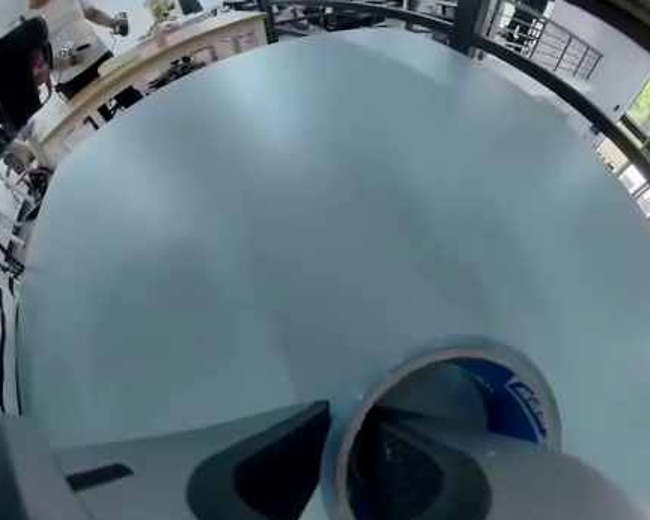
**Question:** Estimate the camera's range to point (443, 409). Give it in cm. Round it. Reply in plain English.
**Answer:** Its depth is about 10 centimeters.

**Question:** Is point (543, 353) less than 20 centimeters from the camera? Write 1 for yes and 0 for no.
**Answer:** 1

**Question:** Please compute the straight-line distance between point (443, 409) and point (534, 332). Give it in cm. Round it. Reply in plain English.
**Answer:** I get 9 centimeters.

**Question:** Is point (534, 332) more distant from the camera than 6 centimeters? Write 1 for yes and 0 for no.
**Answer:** 1

